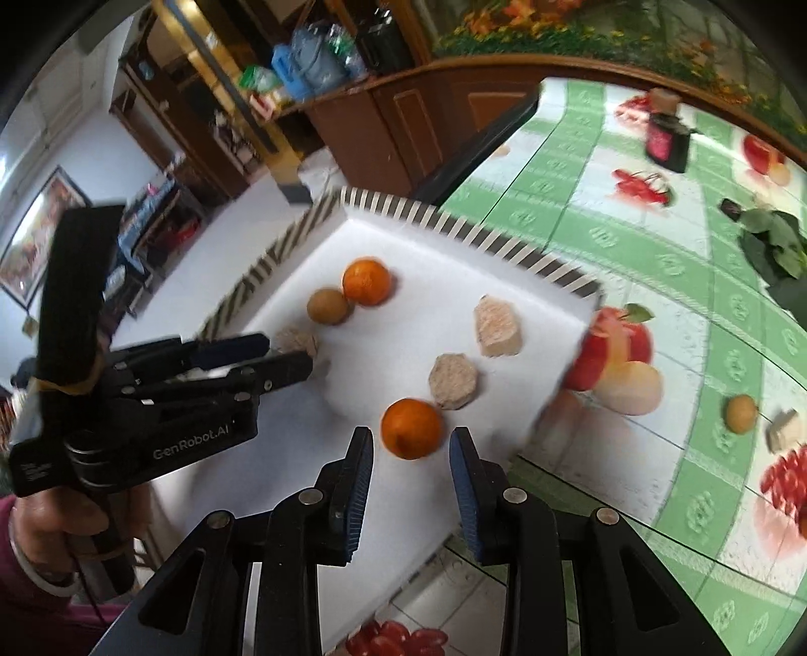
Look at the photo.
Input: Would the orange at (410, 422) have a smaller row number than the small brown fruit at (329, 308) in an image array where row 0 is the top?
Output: No
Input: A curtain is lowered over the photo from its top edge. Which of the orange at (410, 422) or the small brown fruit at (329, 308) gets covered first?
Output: The small brown fruit
